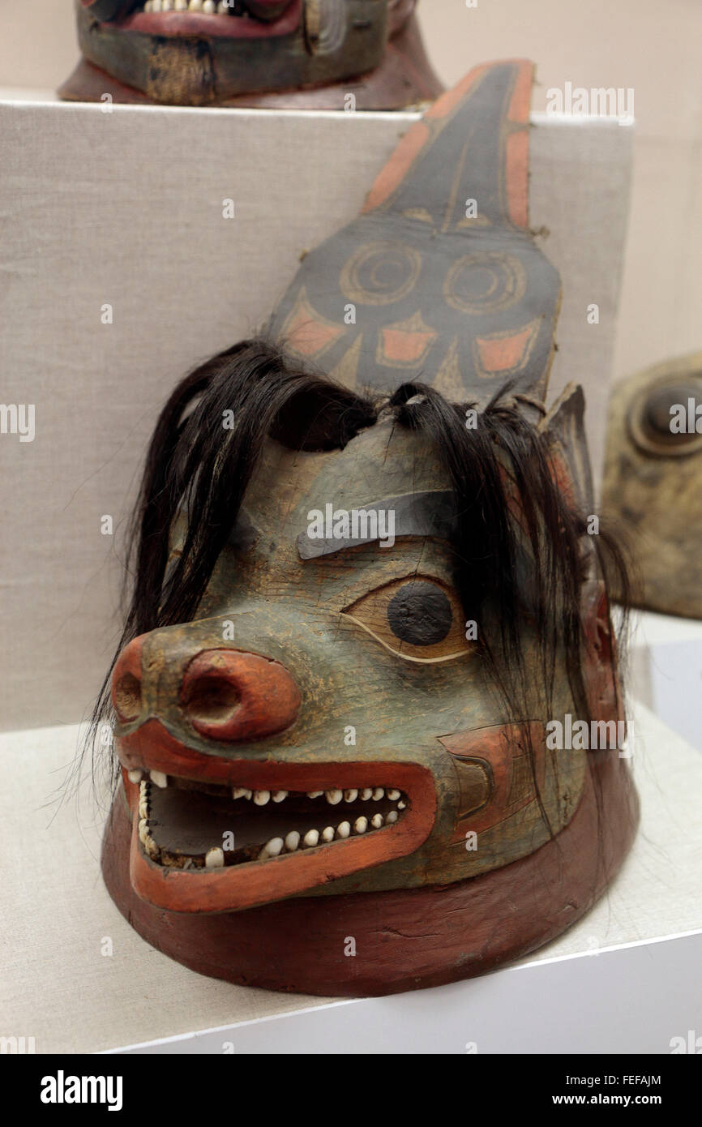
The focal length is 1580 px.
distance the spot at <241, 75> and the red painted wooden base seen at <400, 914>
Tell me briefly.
roughly 55.2 centimeters

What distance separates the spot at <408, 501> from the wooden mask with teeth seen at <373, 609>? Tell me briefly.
About 5.8 centimeters, straight-line.

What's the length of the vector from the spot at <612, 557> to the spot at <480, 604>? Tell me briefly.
The distance is about 13.9 centimeters.

